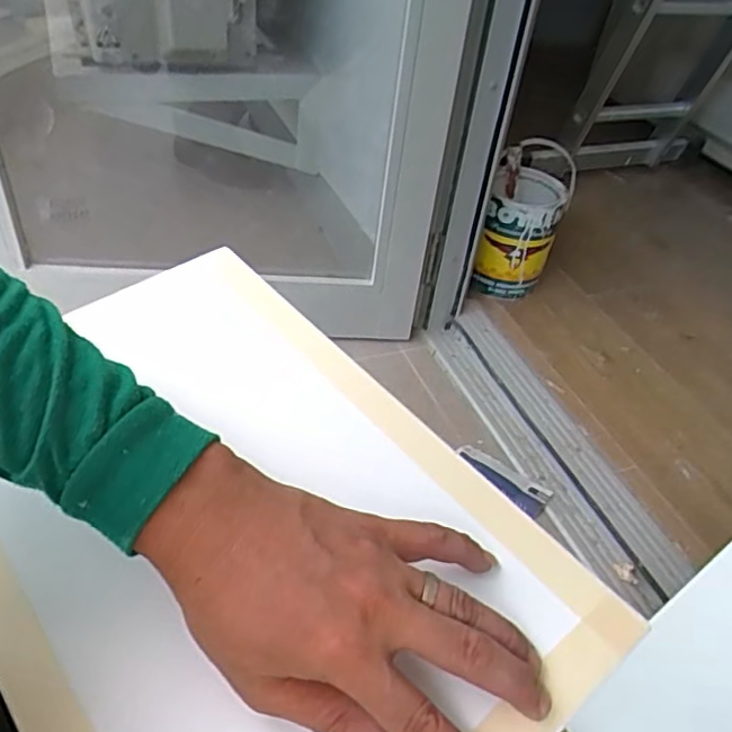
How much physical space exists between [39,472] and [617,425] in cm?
91.9

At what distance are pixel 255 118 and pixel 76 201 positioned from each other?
18.40 inches

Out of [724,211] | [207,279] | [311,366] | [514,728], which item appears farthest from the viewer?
[724,211]

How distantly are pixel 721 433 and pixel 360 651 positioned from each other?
3.164 feet

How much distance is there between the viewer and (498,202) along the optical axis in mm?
1121

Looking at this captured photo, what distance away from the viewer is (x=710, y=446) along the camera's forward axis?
102.8 cm

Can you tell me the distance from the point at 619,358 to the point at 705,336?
0.226 metres

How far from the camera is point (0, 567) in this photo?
34.3 centimetres

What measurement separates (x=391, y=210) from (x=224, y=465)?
0.796 m

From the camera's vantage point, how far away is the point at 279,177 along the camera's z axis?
1.515 m

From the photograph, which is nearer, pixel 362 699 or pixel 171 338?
pixel 362 699

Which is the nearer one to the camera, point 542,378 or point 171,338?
point 171,338

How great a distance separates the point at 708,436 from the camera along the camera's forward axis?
1.039 meters

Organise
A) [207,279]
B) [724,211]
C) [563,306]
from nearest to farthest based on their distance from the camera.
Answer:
[207,279]
[563,306]
[724,211]

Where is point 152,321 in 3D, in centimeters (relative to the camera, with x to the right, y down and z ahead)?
(-15.6, -3.2, 47.9)

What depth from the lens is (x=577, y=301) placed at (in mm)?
1295

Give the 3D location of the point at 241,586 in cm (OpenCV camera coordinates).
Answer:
(-5.2, 9.3, 27.6)

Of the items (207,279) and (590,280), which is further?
(590,280)

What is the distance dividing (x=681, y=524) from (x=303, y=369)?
27.24 inches

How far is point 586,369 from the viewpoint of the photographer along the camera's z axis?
1.122 metres

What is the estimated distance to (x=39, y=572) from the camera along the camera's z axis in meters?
0.353

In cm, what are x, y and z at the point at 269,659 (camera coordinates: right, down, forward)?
(-4.0, 12.0, 26.9)

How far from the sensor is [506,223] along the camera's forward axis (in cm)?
113.3
